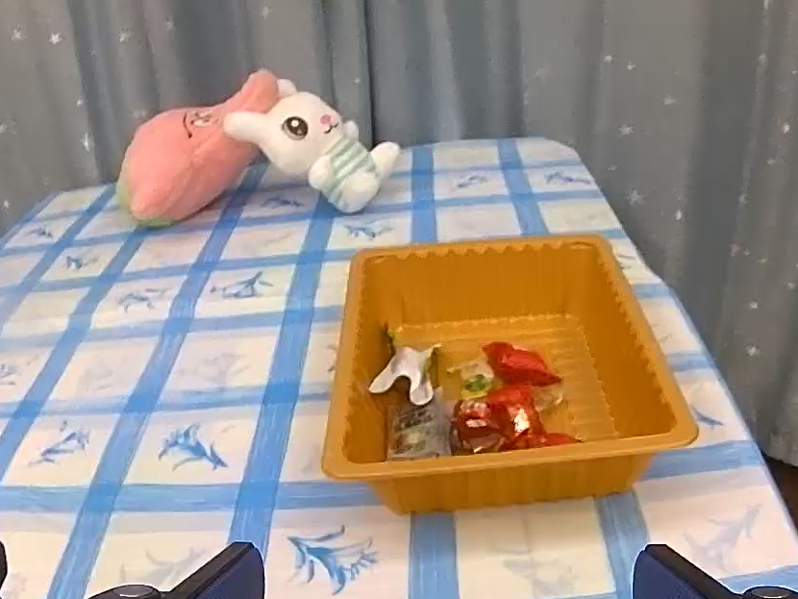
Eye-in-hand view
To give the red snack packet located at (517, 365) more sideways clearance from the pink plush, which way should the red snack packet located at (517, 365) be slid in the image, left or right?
right
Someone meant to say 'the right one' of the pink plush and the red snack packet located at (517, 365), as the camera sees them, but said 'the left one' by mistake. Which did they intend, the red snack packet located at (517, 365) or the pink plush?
the red snack packet
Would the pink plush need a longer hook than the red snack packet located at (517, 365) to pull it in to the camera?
yes
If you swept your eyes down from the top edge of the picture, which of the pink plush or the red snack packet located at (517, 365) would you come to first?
the pink plush
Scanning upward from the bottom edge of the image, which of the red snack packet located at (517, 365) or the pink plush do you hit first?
the red snack packet
